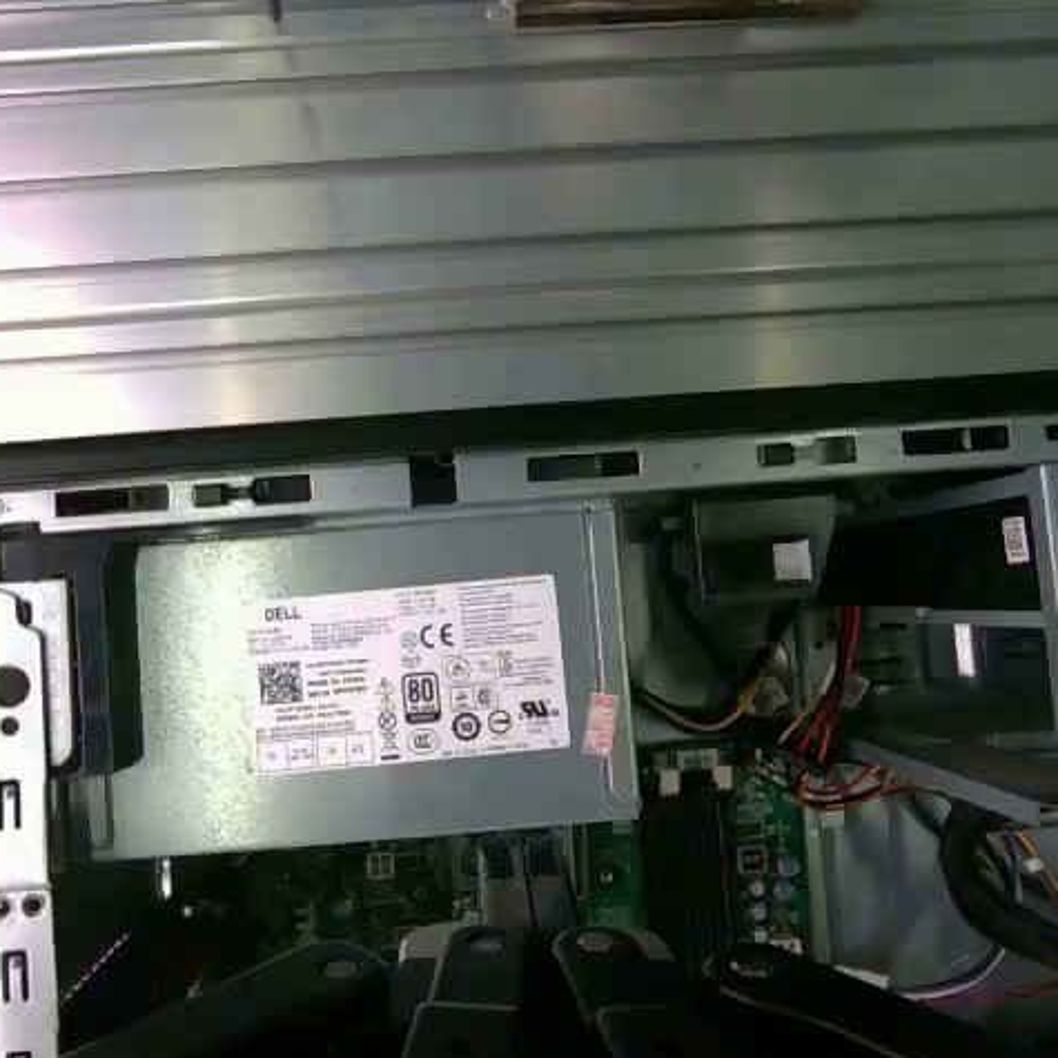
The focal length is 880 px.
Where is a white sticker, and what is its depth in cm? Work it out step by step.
Pixel: (408, 673)
Opposite edges: (248, 689), (563, 660)
Span in the image = sqrt((563 - 248)^2 + (689 - 660)^2) = 316 px
Physical span ≈ 7.7 cm
Depth = focal length * physical span / span in the image = 880 * 7.7 / 316 = 21.4 cm
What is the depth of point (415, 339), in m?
0.38
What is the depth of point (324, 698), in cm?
21.5
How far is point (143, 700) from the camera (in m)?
0.21
